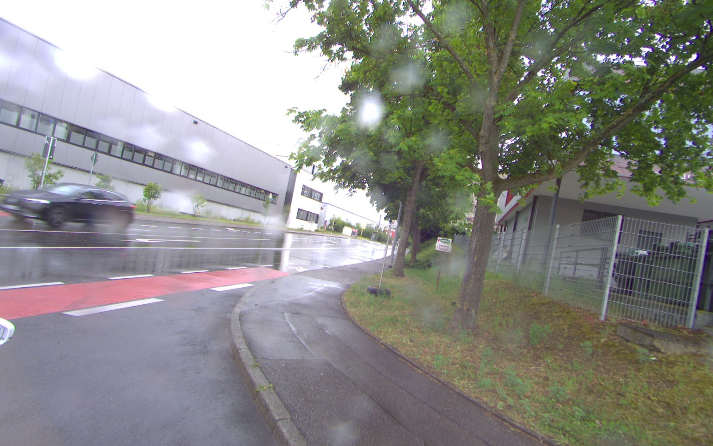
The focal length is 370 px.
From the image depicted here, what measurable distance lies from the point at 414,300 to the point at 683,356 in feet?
19.3

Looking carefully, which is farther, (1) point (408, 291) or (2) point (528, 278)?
(1) point (408, 291)

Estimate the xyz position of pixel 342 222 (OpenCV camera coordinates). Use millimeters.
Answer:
(-3313, -2198, 78801)

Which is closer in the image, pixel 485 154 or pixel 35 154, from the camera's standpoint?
pixel 485 154

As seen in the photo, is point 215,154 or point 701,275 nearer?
point 701,275

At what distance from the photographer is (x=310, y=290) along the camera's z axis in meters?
9.09

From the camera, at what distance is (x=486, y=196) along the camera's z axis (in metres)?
5.26

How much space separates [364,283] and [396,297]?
2.15 metres

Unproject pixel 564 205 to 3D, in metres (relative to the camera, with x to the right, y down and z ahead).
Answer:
(9.68, -1.25, 17.19)

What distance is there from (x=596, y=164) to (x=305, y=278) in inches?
309

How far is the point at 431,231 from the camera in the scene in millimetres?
40223

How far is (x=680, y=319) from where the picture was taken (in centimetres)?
547

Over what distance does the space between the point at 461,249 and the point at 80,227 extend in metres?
20.1

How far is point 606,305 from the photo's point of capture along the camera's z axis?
6326mm

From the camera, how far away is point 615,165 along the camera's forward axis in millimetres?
8010

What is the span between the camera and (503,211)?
537 centimetres

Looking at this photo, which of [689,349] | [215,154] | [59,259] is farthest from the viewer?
[215,154]

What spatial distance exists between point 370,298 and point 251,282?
10.4 feet

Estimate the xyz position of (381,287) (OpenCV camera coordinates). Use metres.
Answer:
(0.70, 1.57, 11.06)

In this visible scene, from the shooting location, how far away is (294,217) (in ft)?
189

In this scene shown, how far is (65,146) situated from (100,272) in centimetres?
2493

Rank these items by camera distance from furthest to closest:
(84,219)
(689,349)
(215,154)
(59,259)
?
(215,154), (84,219), (59,259), (689,349)

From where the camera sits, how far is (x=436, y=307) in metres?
8.52
